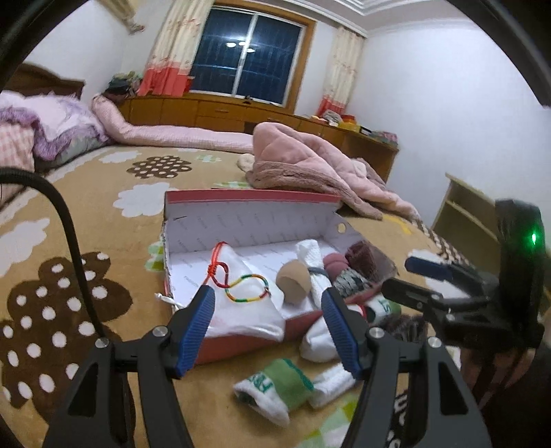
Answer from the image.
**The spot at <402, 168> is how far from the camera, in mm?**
About 1659 millimetres from the camera.

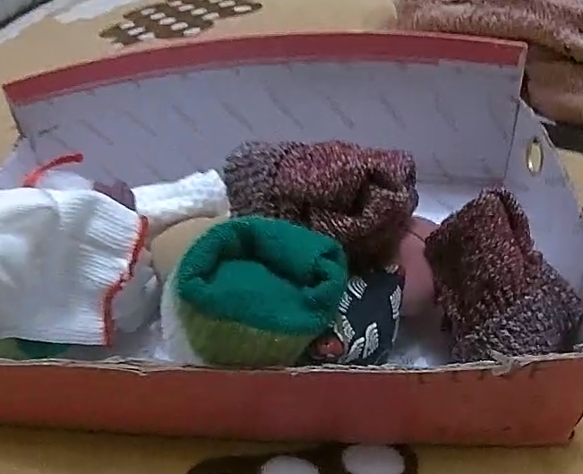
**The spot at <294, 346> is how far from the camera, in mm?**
About 154 millimetres from the camera.

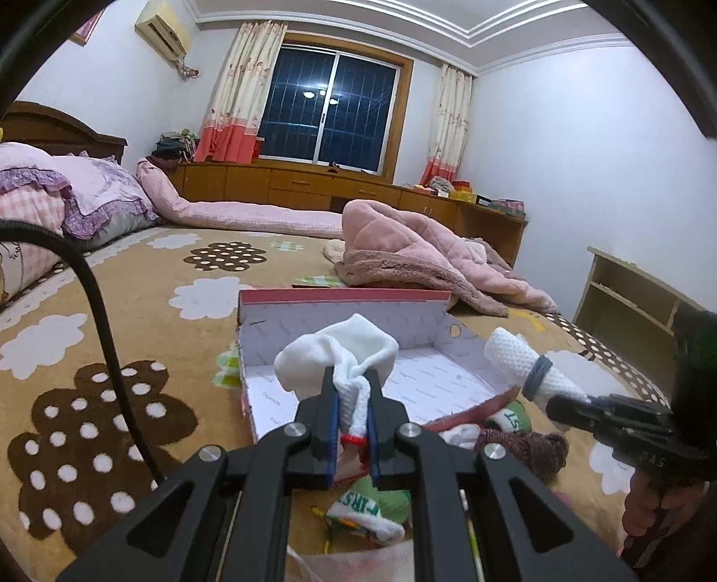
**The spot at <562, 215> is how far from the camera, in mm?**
About 1372 millimetres from the camera.

